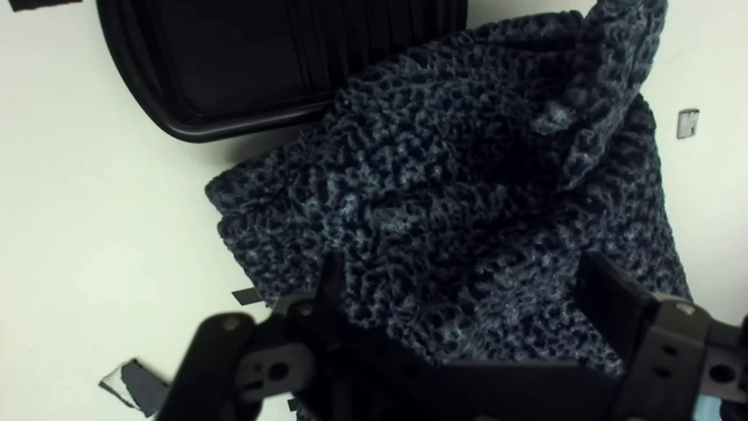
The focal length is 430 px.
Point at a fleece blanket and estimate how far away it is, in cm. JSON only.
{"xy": [444, 205], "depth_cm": 27.1}
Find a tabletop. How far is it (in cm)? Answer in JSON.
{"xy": [117, 222], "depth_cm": 38.8}
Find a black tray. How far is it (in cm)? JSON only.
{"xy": [228, 65], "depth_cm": 33.3}
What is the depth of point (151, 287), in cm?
41.7
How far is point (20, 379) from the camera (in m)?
0.448
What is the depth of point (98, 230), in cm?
38.9
